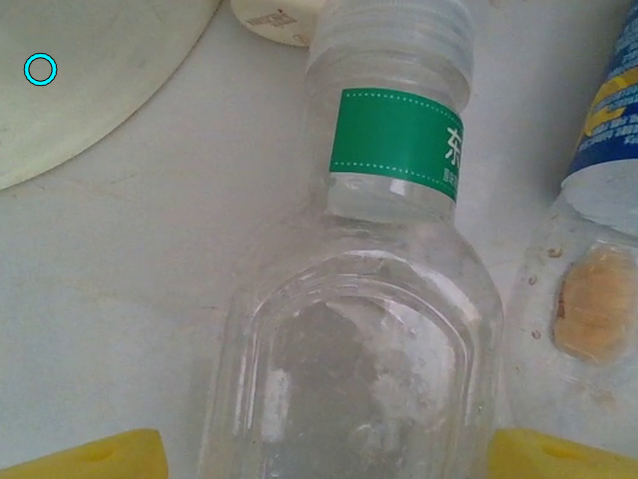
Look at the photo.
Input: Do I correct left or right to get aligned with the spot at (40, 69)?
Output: Left
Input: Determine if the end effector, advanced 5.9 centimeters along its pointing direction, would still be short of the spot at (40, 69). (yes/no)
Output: No
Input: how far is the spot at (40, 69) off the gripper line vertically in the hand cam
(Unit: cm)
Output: 6.8 centimeters up
